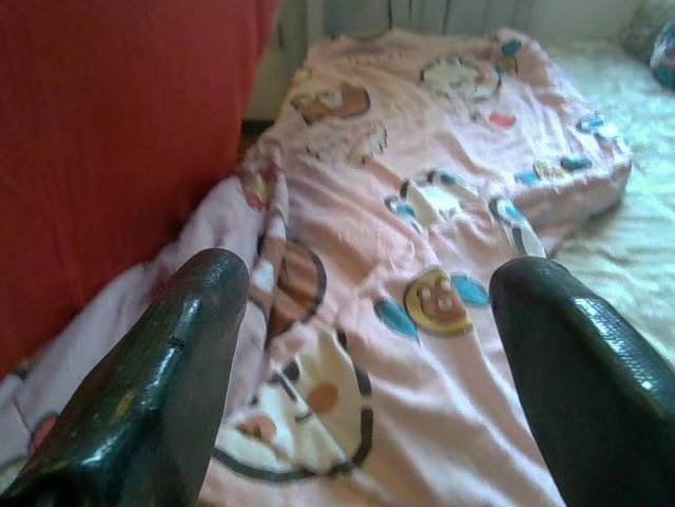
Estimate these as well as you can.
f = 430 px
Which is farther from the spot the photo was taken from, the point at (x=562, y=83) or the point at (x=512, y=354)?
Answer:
point at (x=562, y=83)
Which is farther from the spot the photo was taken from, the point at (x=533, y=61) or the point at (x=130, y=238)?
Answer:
point at (x=533, y=61)
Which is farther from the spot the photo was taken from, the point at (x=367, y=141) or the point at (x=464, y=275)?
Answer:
point at (x=367, y=141)
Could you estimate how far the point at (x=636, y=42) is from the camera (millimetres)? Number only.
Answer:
1157
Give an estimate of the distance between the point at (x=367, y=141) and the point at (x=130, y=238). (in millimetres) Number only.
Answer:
455
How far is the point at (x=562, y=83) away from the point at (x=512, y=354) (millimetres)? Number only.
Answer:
1019
